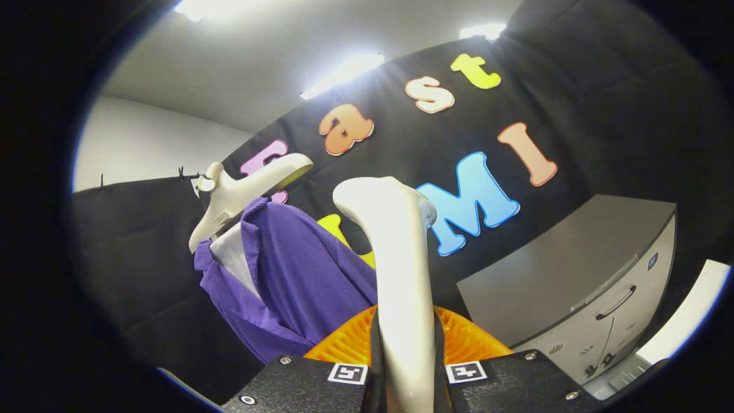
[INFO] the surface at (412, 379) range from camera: 0.08 metres
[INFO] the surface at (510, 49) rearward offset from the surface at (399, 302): 0.58 metres
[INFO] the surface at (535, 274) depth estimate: 0.37 metres
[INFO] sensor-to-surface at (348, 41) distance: 2.07 metres
